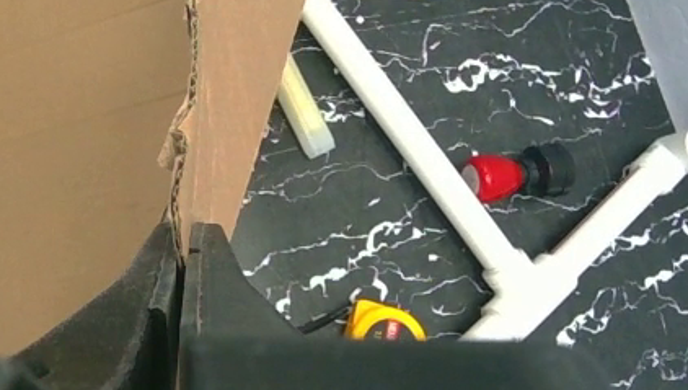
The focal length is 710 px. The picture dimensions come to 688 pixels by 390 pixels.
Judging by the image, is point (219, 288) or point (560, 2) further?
point (560, 2)

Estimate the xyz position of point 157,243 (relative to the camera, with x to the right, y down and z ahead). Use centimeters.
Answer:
(-3.4, 0.9, 12.4)

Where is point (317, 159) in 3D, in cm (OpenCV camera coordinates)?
(-2.2, -2.7, 52.1)

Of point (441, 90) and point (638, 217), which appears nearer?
point (441, 90)

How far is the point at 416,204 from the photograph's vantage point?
1.788 ft

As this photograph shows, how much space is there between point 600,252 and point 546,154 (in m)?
0.084

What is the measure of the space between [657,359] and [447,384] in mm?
622

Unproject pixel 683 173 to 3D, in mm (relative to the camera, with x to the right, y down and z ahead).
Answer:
(263, -18, 607)

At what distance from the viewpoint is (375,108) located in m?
0.527

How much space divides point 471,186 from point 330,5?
17.0cm

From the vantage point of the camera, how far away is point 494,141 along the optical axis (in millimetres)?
581

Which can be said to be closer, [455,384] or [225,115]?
[455,384]

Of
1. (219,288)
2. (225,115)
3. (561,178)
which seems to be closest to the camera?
(219,288)

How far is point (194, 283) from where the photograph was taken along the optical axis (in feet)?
0.344

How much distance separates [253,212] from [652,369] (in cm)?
33.6

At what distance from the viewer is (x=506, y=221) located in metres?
0.571

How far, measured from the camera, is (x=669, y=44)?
64.1cm

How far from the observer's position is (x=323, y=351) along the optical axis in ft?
0.112

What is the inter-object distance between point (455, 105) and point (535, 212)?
10.4 cm

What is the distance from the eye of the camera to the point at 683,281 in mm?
624

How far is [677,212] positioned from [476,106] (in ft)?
0.638

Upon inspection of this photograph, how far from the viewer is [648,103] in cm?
64.6

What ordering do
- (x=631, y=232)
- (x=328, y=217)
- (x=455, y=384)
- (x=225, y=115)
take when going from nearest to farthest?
(x=455, y=384), (x=225, y=115), (x=328, y=217), (x=631, y=232)
